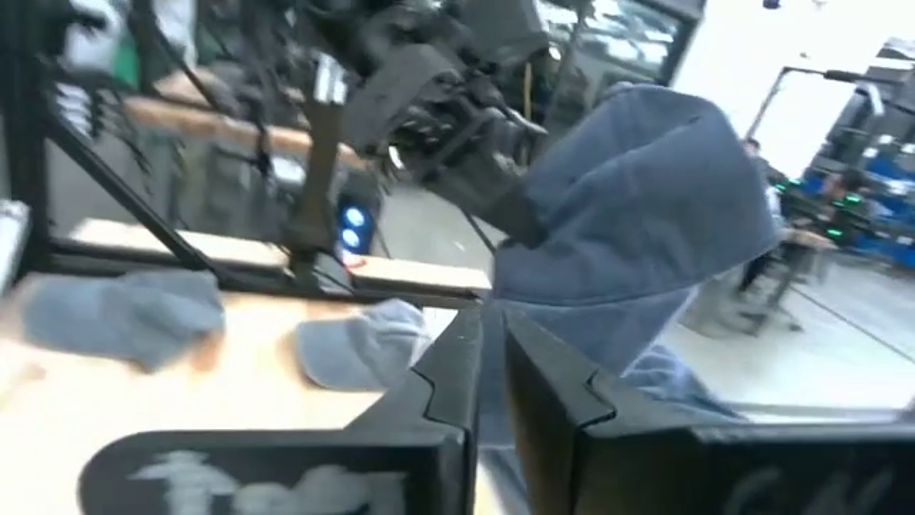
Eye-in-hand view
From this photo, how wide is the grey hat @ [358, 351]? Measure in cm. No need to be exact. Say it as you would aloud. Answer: eleven centimetres
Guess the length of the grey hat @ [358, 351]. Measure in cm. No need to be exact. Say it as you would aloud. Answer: eighteen centimetres
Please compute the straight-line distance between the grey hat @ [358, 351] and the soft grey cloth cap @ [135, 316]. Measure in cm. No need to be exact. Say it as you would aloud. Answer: twenty-eight centimetres
